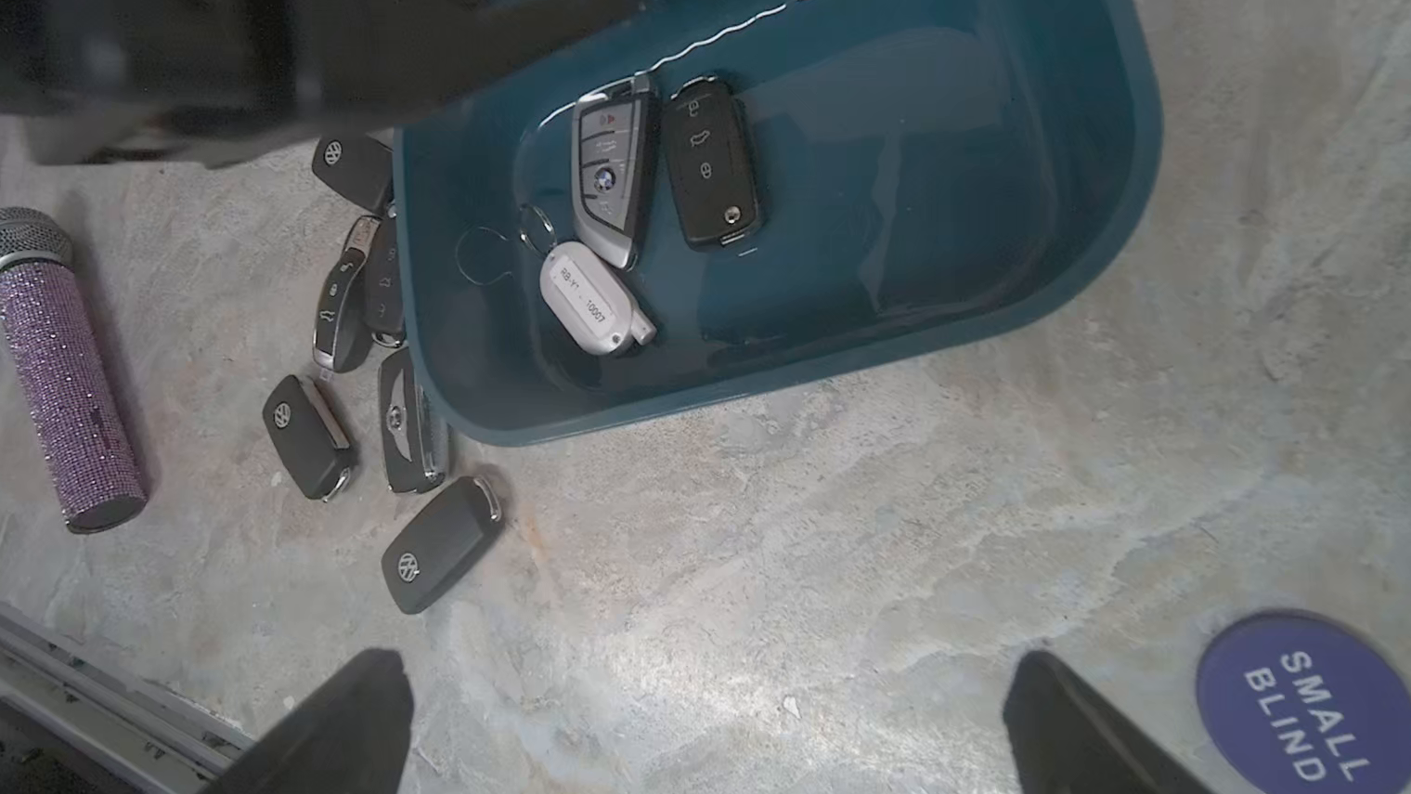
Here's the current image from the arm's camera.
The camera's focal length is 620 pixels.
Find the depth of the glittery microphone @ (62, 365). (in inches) 16.3 inches
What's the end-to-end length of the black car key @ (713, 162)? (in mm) 66 millimetres
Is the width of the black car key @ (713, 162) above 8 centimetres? no
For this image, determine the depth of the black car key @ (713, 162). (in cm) 25.1 centimetres
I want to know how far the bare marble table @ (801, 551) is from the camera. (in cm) 23.8 centimetres
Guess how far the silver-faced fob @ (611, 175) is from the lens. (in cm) 27.3 centimetres
